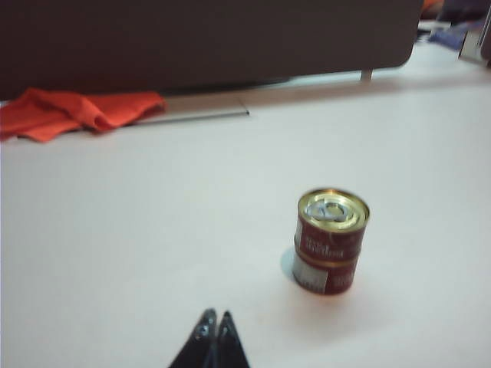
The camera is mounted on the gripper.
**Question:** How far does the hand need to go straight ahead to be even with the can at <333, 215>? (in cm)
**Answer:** 15.5 cm

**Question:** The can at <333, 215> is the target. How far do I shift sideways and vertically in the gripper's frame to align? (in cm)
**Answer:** 6.9 cm to the right, 6.8 cm down

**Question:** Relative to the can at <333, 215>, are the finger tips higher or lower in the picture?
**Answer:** lower

